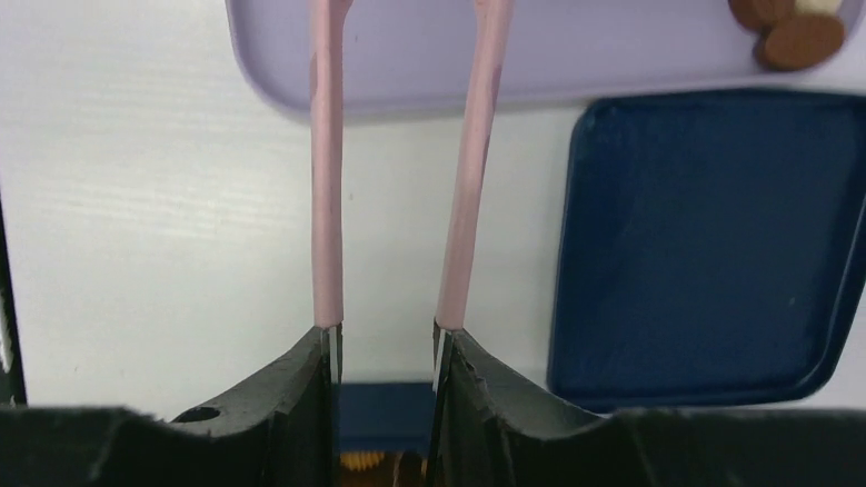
(1) need to line the fingers up with the blue lid at pixel (714,256), which way, left or right? Answer in JSON.
Solution: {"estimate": "right"}
(2) Is the lilac tray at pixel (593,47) sitting left or right of the fingertips? Answer in JSON.
Solution: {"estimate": "right"}
(3) How far in the gripper's pointing direction does the blue lid at pixel (714,256) lie beyond the fingertips in centimeters? Roughly is fine. Answer in JSON.
Solution: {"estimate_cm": 10}
